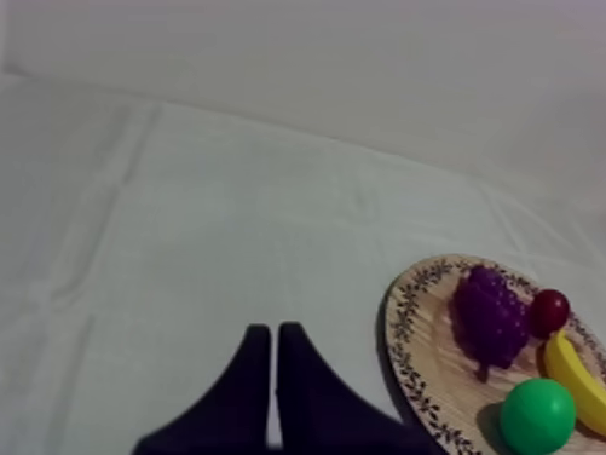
camera to the point at (589, 350) distance pls
(Unit: centimetres) Spell it out.

Forty-eight centimetres.

What is the depth value of the point at (415, 88), in centimetres? Spell it out.

Sixty-nine centimetres.

Given the point at (310, 58) and the point at (157, 284), return the one farther from the camera.

The point at (310, 58).

So how far is the point at (200, 134) from the point at (157, 284), in centimetres? Spell it out.

Twenty-nine centimetres.

What's the distance to the point at (200, 134) from the camera position, in centimetres? Spell it out.

Sixty centimetres.

How far away does the point at (305, 225) sit from the point where this was shot, in centimetres? Spell it out.

Fifty centimetres.

The point at (344, 126): less than 100 centimetres from camera?

Yes.

What's the spatial distance between the point at (415, 88) and the point at (344, 126), in centimetres? Spell it out.

Thirteen centimetres.

